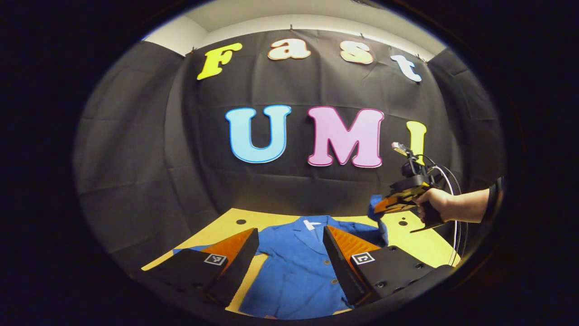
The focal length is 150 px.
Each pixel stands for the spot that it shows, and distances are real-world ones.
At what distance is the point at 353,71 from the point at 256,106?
54.3 centimetres

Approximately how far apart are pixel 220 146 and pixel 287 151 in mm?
390

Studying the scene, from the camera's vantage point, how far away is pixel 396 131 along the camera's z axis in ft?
1.803

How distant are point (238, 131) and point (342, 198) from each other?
0.667 metres

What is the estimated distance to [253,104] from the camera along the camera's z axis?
25.88 inches

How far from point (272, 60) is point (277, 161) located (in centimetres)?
63.4

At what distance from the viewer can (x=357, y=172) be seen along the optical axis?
648mm

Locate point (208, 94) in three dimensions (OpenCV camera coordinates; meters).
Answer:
(-0.486, -0.493, 0.679)

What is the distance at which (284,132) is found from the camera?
67.1 centimetres

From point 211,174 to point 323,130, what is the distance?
2.341 ft

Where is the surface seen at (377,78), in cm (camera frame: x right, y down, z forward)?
(44.9, -50.6, 49.8)

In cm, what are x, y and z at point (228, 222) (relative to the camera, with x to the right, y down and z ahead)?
(-31.9, 33.1, 66.2)

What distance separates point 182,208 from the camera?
739 millimetres

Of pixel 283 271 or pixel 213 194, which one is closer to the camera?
pixel 283 271

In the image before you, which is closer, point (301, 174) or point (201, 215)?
point (301, 174)

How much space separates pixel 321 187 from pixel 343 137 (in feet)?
0.982

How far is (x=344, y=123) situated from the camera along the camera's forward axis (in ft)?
1.978

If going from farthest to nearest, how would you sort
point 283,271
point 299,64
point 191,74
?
point 191,74 → point 299,64 → point 283,271

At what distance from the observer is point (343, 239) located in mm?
112

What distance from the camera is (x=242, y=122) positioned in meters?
0.683

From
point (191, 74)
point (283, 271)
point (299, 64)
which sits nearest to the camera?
point (283, 271)

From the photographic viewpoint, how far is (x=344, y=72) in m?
0.531
